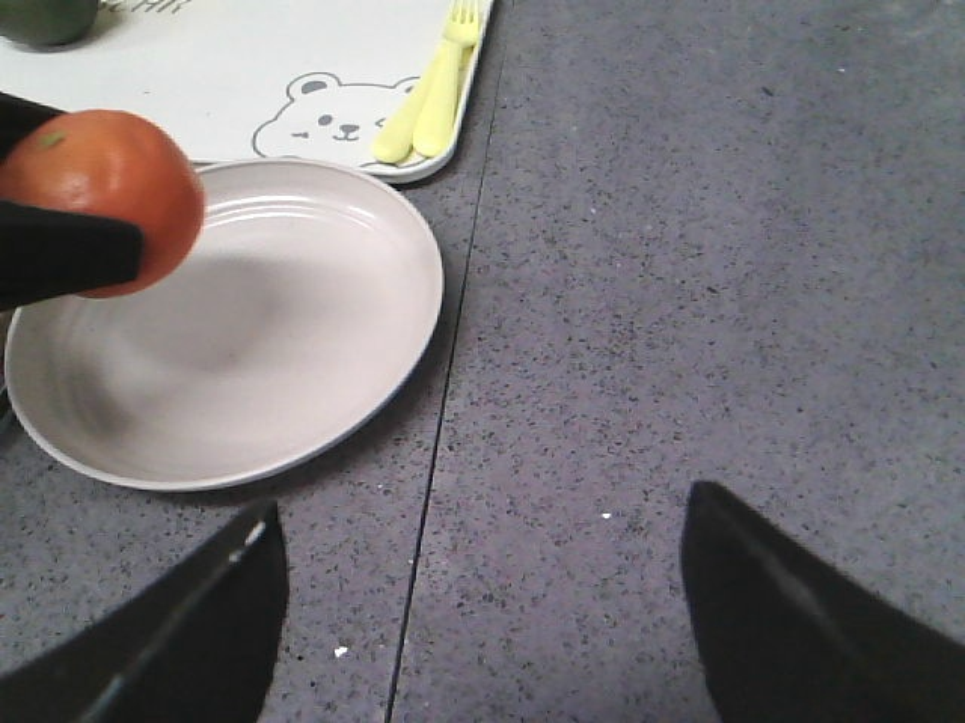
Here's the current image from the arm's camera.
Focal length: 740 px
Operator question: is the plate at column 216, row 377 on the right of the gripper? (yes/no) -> No.
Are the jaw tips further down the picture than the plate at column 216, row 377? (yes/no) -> Yes.
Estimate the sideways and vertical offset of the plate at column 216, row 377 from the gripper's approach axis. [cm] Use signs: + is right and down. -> (-12.8, 6.7)
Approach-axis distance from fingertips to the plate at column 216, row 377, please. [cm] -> 22.5
